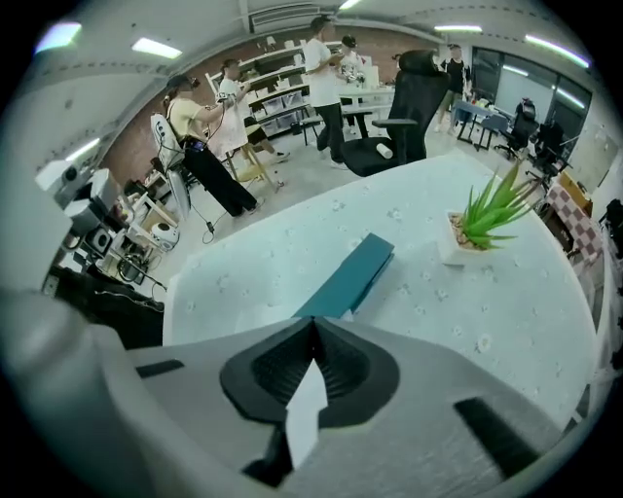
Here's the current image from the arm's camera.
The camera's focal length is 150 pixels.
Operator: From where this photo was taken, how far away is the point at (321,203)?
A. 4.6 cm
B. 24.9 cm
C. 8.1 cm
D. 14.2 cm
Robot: B
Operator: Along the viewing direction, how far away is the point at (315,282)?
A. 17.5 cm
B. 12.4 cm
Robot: A
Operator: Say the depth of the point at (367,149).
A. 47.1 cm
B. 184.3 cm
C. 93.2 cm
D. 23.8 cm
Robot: C
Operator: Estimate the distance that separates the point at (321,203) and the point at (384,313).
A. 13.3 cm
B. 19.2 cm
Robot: B
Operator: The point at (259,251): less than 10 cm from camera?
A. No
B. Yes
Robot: A
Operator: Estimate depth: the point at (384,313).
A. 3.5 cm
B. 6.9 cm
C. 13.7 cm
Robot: C
